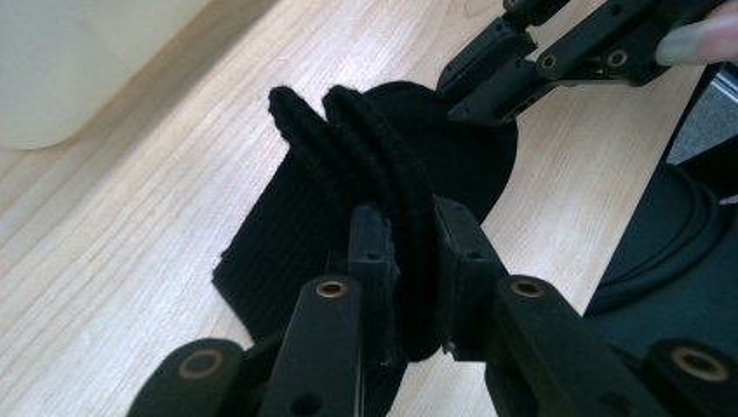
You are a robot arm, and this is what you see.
The estimated depth of point 637,252 from the camera is 0.261 meters.
Seen from the camera, point 221,141 lies at a depth of 0.173 meters.
Along the camera's viewing axis, point 275,226 is 0.157 meters out.
By my estimate, point 517,110 is 0.162 meters from the camera.
Compared with point 395,271, point 53,231 is farther from the lens by 0.061 meters.
